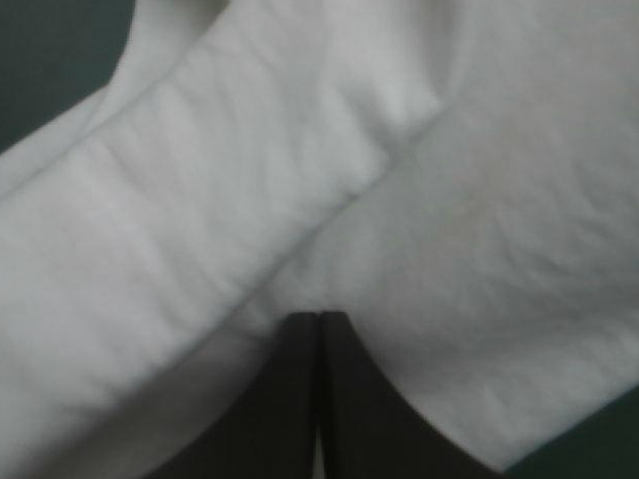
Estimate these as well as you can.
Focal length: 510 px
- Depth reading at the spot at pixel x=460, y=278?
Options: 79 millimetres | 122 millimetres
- 122 millimetres
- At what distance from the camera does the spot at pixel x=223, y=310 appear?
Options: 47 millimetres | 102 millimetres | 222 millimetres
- 102 millimetres
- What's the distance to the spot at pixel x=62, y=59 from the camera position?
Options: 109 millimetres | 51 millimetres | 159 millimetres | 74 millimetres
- 109 millimetres
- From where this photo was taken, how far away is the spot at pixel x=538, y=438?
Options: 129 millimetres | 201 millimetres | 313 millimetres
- 129 millimetres
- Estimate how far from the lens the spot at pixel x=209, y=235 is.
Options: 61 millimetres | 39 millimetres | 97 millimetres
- 97 millimetres
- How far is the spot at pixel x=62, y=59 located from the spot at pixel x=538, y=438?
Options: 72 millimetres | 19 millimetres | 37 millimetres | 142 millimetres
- 142 millimetres
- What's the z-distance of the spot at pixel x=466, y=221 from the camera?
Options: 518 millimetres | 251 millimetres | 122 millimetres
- 122 millimetres
